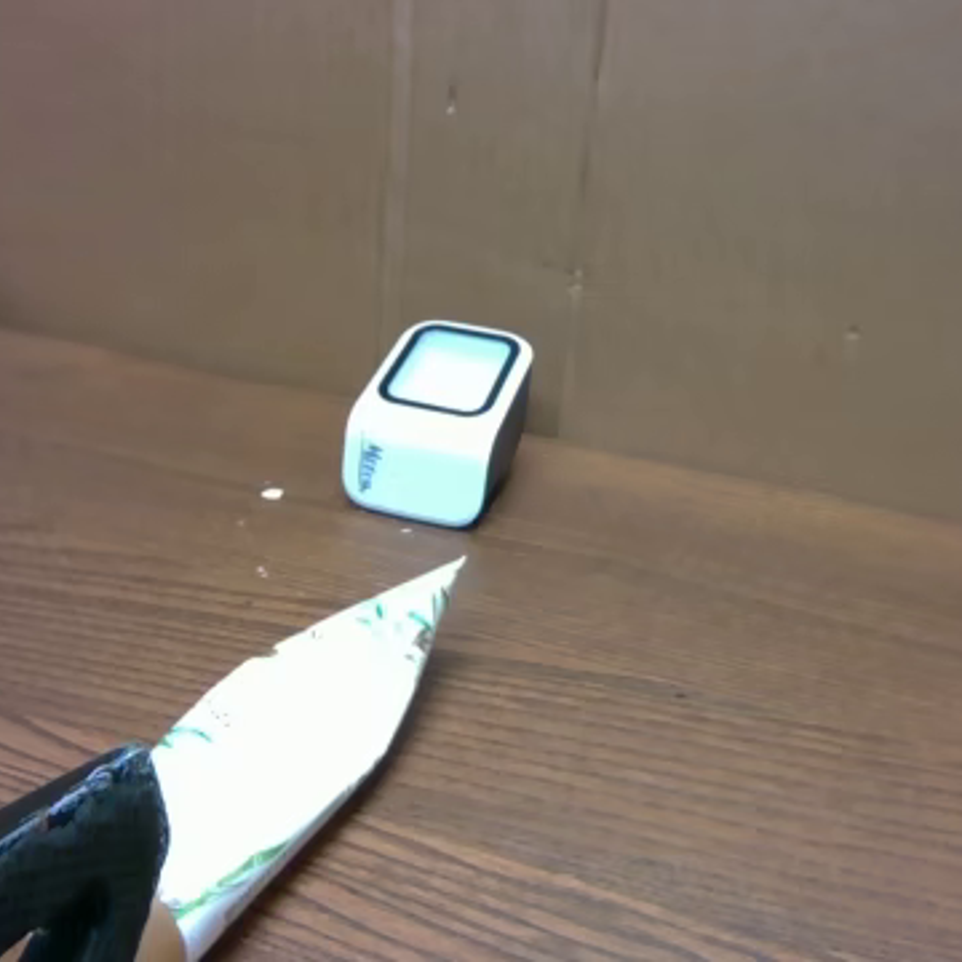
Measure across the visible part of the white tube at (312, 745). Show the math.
True size ≈ 6.1 cm
Edge pixels: (233, 673), (357, 787)
Size in the image = √((357 - 233)² + (787 - 673)²) = 168 px
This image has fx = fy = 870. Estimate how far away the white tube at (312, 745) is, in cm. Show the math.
Distance from the camera = focal length × true size / size in the image = 870 × 6.1 / 168 = 31.6 cm
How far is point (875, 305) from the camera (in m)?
0.577
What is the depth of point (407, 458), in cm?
50.7
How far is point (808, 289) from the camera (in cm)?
58.4
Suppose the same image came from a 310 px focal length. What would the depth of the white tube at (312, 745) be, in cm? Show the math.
Distance from the camera = focal length × true size / size in the image = 310 × 6.1 / 168 = 11.3 cm
